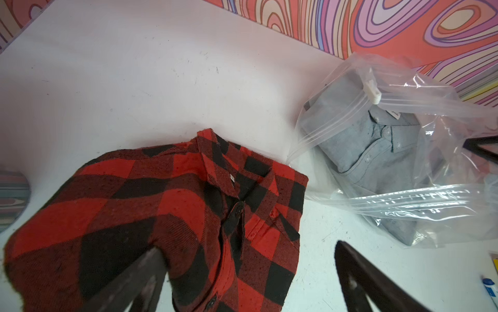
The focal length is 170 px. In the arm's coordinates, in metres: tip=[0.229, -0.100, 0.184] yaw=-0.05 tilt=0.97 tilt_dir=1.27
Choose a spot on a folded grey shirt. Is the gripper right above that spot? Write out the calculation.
Folded grey shirt: at (372, 151)
Where the gripper would land: (209, 247)
Error right in the image ≈ 0.275 m
Error up in the image ≈ 0.148 m
Image right, in the arm's axes = (cos(yaw), sin(yaw)) = (cos(-0.05), sin(-0.05)) = (0.999, -0.050)
Image up, in the arm's axes = (-sin(yaw), cos(yaw)) = (0.050, 0.999)
Move = error right × image right + error up × image up = 0.275 × (0.999, -0.050) + 0.148 × (0.050, 0.999) = (0.282, 0.134) m
Target = tip + move = (0.229, -0.100) + (0.282, 0.134) = (0.511, 0.034) m
Distance to move = √(0.282² + 0.134²) = 0.312 m
Lined up (within 0.02 m)? 0.312 ≥ 0.02, so no
